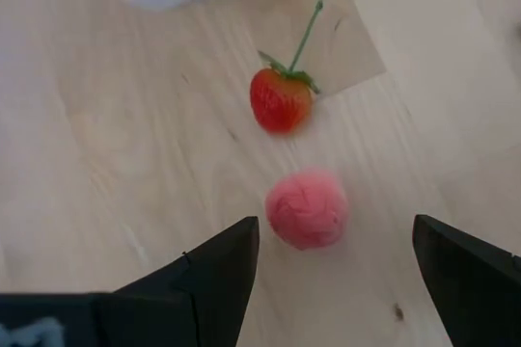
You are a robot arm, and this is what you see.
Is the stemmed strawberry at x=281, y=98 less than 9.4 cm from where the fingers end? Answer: yes
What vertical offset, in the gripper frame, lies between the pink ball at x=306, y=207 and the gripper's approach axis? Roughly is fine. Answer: up 1 cm
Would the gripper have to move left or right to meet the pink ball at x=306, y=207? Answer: left
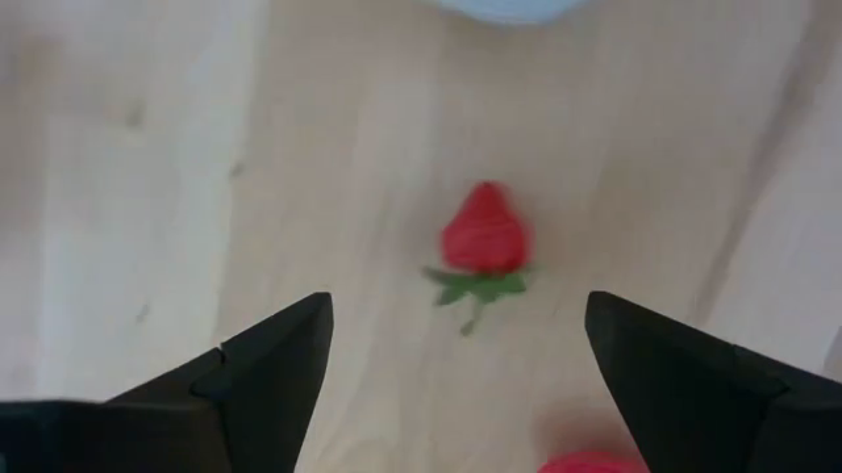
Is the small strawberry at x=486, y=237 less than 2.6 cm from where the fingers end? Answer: no
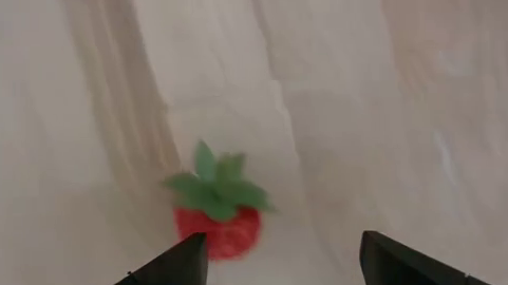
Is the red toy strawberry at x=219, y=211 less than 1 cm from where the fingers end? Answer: no
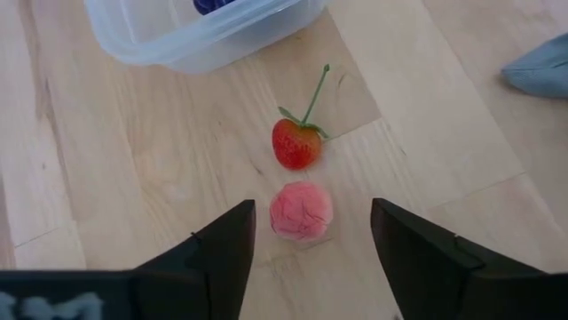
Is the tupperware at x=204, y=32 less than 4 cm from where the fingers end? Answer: no
